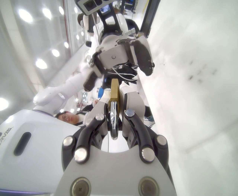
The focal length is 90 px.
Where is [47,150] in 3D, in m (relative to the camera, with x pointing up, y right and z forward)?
(-0.172, -0.218, 0.259)

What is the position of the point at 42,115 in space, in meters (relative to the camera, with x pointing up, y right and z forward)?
(-0.078, -0.288, 0.326)

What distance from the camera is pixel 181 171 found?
0.564ft

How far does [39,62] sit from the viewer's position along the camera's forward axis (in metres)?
3.167

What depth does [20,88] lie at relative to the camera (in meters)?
2.641

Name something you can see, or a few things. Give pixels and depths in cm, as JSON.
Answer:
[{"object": "padlock", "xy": [114, 90], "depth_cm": 11.2}]

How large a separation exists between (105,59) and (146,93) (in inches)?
10.70

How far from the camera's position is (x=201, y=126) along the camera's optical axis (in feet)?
0.488

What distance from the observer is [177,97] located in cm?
21.5

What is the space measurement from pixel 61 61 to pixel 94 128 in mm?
5249

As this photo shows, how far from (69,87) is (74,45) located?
5.552 meters

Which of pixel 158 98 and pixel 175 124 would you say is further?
pixel 158 98

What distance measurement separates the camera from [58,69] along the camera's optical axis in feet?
13.464

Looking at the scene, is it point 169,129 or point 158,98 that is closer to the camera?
point 169,129

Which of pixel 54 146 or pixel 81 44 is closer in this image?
pixel 54 146

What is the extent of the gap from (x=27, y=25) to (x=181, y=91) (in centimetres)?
432.9

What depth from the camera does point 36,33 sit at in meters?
2.830

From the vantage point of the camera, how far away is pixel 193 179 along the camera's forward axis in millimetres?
143
